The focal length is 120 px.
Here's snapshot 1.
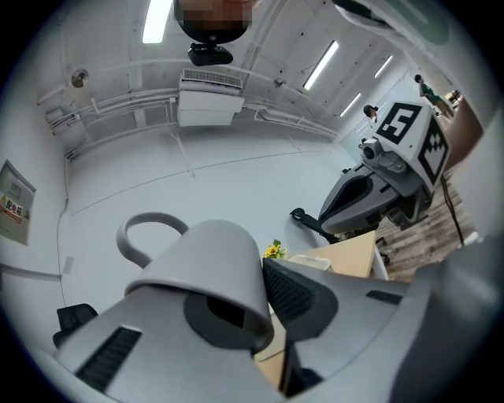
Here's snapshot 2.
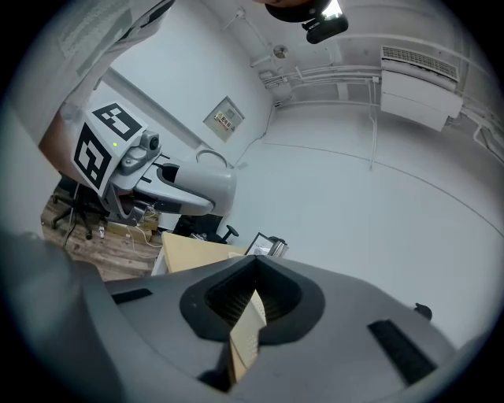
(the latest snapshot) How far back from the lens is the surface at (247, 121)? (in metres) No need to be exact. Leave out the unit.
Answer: 1.7
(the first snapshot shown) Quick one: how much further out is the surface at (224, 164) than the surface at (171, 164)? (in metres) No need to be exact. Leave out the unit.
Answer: 0.3
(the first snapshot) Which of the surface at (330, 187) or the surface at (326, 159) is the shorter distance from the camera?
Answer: surface at (330, 187)
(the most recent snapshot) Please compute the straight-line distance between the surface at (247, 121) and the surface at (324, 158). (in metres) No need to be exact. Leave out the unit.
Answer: 1.3
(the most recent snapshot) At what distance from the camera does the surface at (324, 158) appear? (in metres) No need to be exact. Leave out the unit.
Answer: 1.2
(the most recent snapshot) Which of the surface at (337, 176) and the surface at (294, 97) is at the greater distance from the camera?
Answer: surface at (294, 97)
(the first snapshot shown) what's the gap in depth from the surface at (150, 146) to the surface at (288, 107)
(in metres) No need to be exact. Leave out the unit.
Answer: 1.2
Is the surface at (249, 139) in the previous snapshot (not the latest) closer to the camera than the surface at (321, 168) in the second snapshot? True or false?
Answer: false
